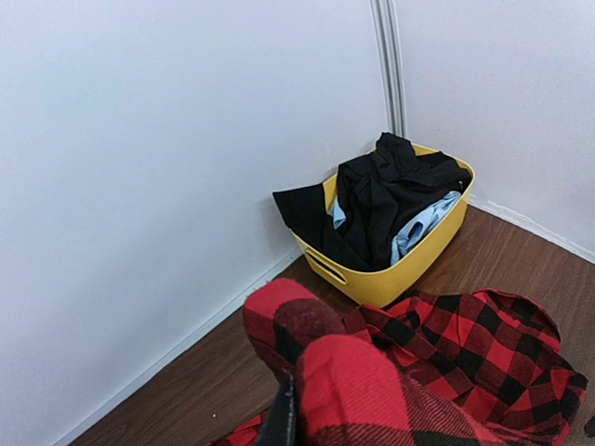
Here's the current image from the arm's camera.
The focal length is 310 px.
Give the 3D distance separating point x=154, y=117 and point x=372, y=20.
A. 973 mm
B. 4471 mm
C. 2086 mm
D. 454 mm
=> D
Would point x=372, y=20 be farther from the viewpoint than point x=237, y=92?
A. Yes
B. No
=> A
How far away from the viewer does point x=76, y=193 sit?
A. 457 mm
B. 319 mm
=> B
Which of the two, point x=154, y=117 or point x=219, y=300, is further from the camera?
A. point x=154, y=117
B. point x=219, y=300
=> B
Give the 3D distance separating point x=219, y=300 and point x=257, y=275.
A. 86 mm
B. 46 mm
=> A
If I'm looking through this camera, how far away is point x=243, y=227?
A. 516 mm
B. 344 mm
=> A
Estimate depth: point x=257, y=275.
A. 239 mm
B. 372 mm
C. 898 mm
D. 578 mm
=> D
